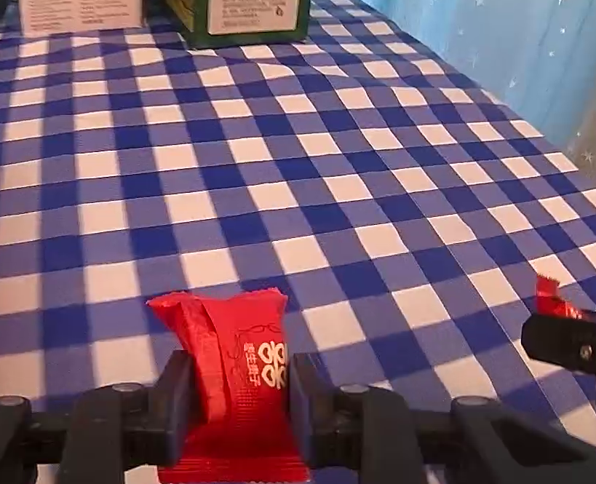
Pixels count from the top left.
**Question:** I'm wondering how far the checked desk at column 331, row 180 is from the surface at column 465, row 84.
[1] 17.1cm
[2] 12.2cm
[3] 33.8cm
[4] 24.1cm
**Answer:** [4]

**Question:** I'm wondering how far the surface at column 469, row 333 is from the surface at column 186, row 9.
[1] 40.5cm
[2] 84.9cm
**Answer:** [1]

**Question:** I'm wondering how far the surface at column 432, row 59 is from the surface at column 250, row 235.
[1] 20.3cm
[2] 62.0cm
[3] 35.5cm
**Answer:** [3]

